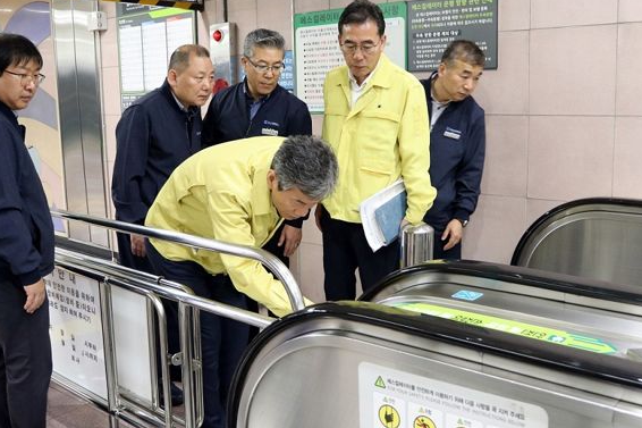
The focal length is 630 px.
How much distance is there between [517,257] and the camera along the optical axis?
9.91 ft

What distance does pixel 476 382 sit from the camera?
1.23 meters

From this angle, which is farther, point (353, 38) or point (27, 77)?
point (353, 38)

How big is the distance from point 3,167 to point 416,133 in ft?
5.62

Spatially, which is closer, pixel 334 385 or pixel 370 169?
pixel 334 385

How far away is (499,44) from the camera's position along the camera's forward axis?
3541 millimetres

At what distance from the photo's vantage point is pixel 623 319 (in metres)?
1.64

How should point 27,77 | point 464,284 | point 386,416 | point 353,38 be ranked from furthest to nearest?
1. point 353,38
2. point 27,77
3. point 464,284
4. point 386,416

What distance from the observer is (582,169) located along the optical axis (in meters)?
3.37

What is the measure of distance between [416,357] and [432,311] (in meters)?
0.43

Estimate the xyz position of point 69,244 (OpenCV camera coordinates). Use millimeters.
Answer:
(-2578, 313, 6444)

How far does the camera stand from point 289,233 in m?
3.05

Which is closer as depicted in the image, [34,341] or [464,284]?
[464,284]

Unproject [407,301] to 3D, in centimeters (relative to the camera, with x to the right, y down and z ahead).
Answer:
(26, 26, 189)

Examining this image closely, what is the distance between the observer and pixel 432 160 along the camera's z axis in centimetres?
335

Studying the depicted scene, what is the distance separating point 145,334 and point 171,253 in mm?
324

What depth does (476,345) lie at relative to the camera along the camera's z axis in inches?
47.7

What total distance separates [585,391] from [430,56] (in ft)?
9.96

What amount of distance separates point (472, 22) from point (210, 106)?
157 centimetres

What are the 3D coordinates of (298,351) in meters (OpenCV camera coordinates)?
(-0.05, 0.32, 1.52)

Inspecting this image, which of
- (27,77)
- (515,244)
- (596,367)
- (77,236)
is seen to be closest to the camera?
(596,367)

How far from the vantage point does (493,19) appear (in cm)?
353

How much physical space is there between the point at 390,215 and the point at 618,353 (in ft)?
5.09
